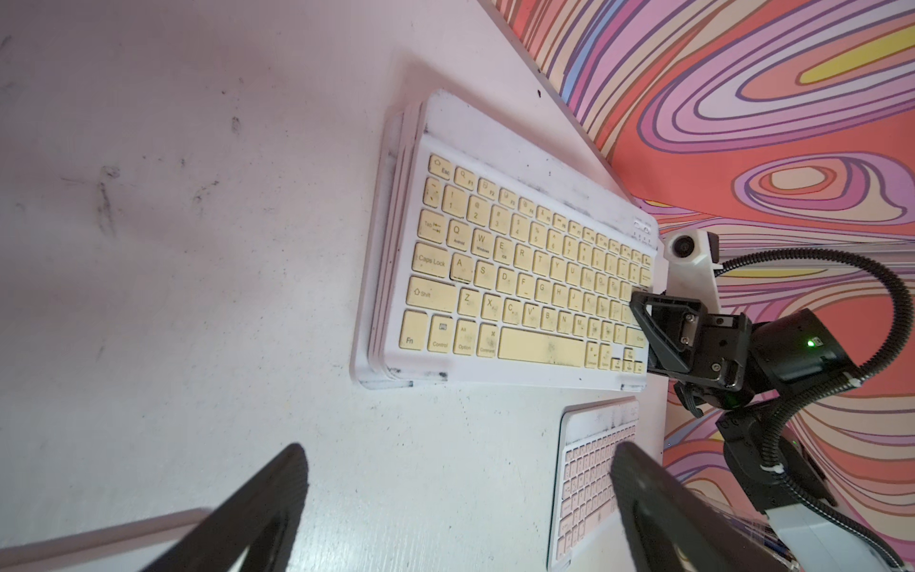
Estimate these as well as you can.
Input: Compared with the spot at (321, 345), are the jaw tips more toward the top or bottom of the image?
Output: Bottom.
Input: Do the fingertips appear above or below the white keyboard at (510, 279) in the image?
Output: Below.
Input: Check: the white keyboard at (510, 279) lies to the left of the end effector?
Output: Nope.
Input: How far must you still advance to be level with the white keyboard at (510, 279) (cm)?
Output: Approx. 13 cm.
